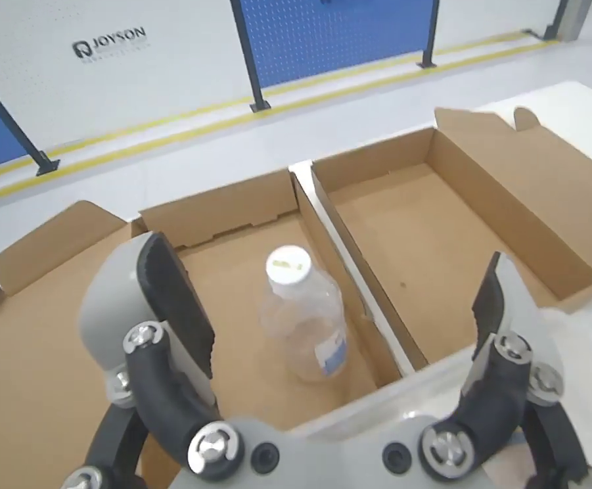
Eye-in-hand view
| pixel [124, 328] distance from lens (feet) | 0.3 |
| depth reading for the bottle near [307, 323] (feet) | 0.8 |
| pixel [284, 56] depth from viewpoint (feet) | 7.3 |
| farther from lens, pixel [148, 91] or pixel [466, 356] | pixel [148, 91] |
